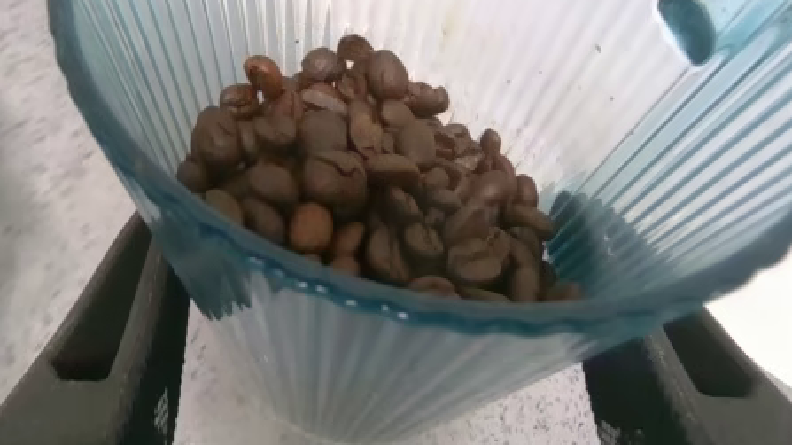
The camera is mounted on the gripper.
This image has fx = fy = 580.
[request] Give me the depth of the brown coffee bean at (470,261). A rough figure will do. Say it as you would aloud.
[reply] Eleven centimetres.
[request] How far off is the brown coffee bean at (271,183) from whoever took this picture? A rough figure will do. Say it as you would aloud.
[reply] Eleven centimetres.
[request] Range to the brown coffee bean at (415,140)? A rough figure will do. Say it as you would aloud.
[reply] Eleven centimetres.
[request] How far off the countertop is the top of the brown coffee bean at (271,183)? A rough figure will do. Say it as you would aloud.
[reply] Eighteen centimetres.
